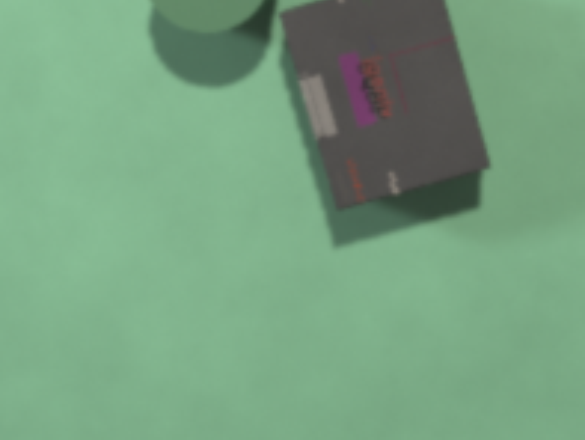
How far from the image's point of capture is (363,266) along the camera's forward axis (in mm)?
464

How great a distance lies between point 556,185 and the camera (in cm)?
45.0

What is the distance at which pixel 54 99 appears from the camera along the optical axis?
0.458 m

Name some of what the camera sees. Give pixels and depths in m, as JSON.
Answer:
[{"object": "box", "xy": [384, 87], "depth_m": 0.410}]

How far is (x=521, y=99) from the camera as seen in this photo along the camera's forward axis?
443 mm
